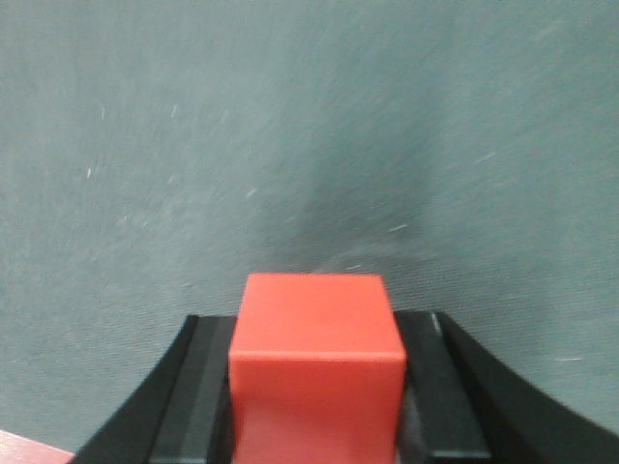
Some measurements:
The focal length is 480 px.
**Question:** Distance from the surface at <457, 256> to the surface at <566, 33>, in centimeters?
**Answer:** about 12.1 centimeters

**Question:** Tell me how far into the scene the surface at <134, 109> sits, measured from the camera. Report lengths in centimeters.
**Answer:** about 27.4 centimeters

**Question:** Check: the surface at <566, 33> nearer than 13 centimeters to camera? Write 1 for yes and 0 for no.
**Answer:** 0

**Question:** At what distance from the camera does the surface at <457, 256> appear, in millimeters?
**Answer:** about 220 millimeters

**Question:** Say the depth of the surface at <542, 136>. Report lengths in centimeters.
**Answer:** about 22.5 centimeters

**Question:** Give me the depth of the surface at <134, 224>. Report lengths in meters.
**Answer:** about 0.258 meters

